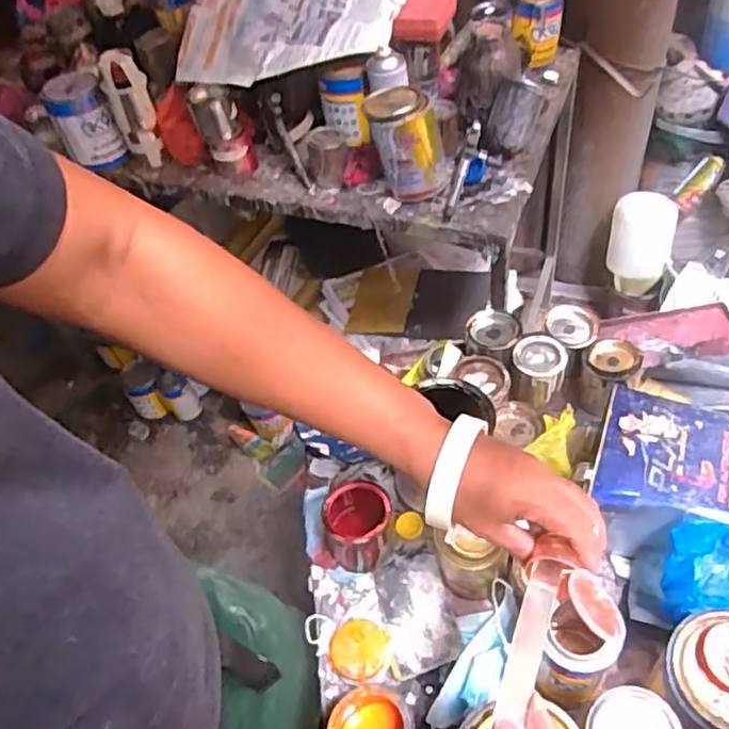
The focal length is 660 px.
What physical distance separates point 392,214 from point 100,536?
2.709 feet

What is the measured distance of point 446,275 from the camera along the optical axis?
5.286 ft

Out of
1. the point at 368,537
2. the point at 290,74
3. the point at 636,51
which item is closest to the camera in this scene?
the point at 368,537

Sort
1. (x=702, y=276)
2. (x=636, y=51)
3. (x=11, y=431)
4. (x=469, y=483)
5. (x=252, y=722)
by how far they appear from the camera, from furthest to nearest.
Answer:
(x=702, y=276), (x=636, y=51), (x=252, y=722), (x=469, y=483), (x=11, y=431)

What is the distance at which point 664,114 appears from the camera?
5.225 feet

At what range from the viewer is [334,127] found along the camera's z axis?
1.172m

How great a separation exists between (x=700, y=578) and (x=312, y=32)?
3.403 feet

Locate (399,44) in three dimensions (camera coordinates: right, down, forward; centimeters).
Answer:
(6.8, -54.1, 115.2)

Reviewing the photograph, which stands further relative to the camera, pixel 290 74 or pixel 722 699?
pixel 290 74

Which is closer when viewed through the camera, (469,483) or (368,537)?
(469,483)

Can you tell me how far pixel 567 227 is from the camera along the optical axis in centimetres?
180.1

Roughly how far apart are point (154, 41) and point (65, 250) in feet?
3.434

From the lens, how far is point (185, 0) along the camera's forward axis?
134.4 cm

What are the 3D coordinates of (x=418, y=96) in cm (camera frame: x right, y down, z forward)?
(9.0, -40.7, 102.8)

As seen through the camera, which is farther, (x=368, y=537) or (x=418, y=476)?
(x=368, y=537)

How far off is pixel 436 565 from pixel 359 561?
0.279ft

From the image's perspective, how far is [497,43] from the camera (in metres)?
1.078

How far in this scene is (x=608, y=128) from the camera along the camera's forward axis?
151.4 cm

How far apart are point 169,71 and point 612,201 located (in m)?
1.058

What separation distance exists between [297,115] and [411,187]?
28.4 centimetres

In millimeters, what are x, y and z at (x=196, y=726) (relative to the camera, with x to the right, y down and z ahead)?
(-91, 202, 374)

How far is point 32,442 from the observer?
33.4 cm

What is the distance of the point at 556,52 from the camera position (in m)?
1.325
